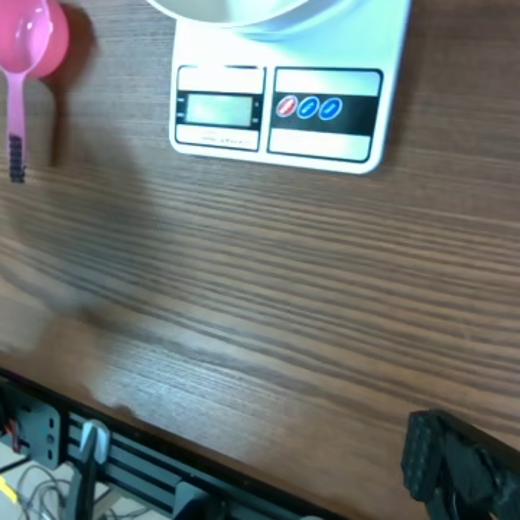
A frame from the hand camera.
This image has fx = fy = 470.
Operator: Given the gripper's current pointing direction, how far ahead of the fingertips is the scale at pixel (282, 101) in cm? Round it. Just the number.
Robot: 25
Operator: Along the gripper's pointing direction, how far is the fingertip plane from the pink scoop in cm? Round it. Just the number.
Robot: 39
Operator: In its own camera frame, must the tool tip rise or drop to point straight at the pink scoop?
Robot: up
